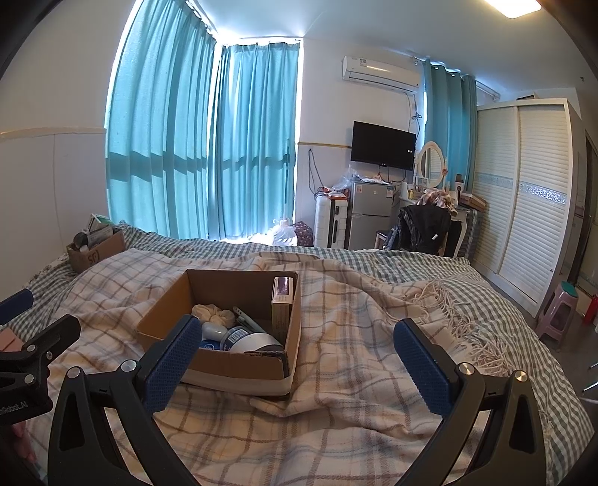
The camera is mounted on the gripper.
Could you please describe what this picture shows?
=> The picture shows a bedroom with an open cardboard box of assorted items on a plaid blanket on a bed, robot grippers in the foreground, and teal curtains, a wall-mounted television and a white wardrobe in the background.
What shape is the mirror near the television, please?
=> The mirror is oval.
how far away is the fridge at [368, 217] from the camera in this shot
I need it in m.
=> 2.08m.
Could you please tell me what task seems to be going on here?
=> The robot seems to be putting items into or taking them out of a cardboard box on the bed.
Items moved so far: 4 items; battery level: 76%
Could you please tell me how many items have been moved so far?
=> So far, 4 items have been moved.
